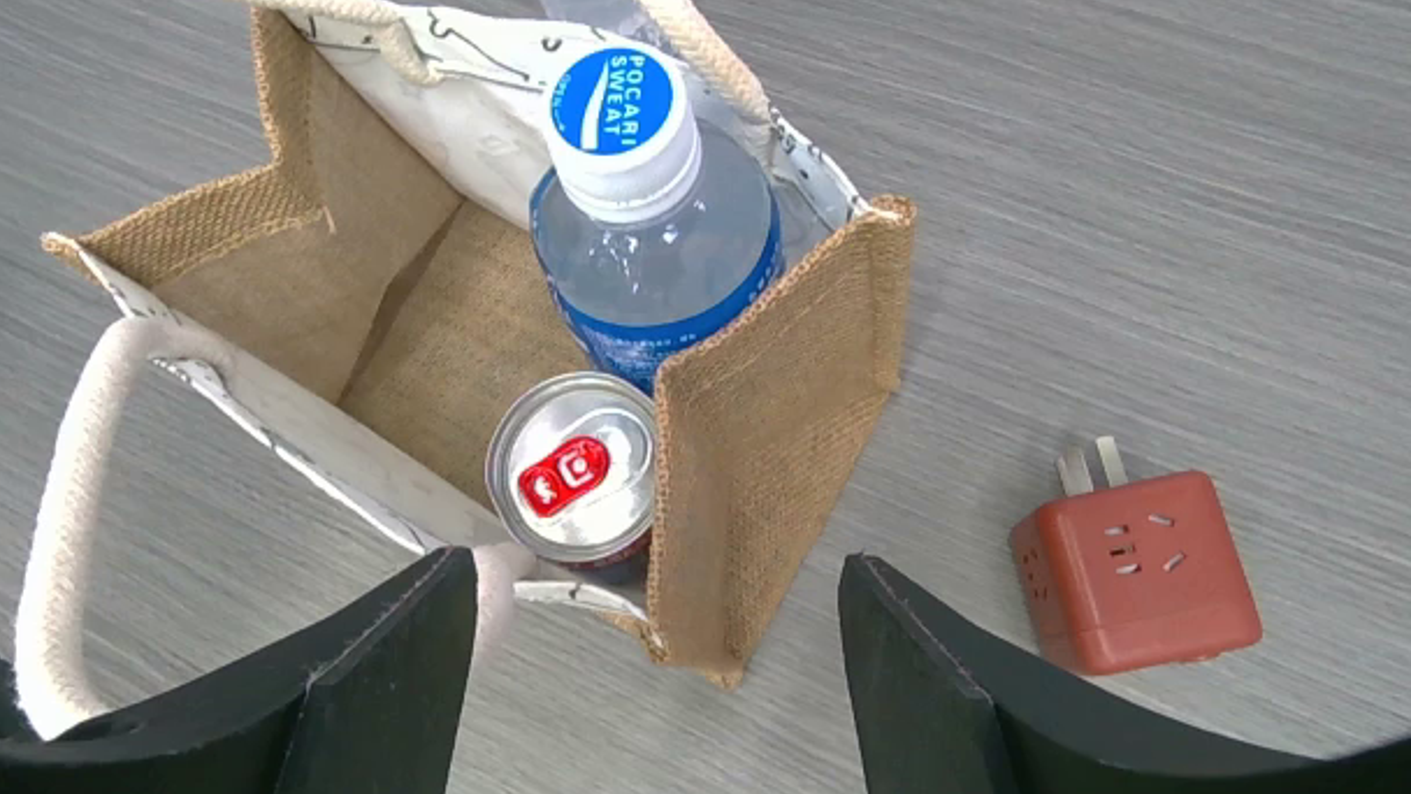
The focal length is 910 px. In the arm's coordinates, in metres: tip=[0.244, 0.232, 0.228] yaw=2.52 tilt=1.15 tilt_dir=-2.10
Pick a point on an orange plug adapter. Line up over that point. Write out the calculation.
Orange plug adapter: pixel (1135, 572)
Going straight down, the gripper lands at: (764, 660)
Error right in the picture ~ 0.121 m
Error up in the picture ~ 0.022 m
Picture right, in the arm's axes = (cos(yaw), sin(yaw)) = (cos(2.52), sin(2.52)) = (-0.813, 0.582)
Picture up, in the arm's axes = (-sin(yaw), cos(yaw)) = (-0.582, -0.813)
Move = error right * picture right + error up * picture up = 0.121 * (-0.813, 0.582) + 0.022 * (-0.582, -0.813) = (-0.111, 0.053) m
Target = tip + move = (0.244, 0.232) + (-0.111, 0.053) = (0.133, 0.285) m
Length of the move = sqrt((-0.111)**2 + 0.053**2) = 0.123 m
Lined up before the move (within 0.02 m)? 0.123 >= 0.02, so no
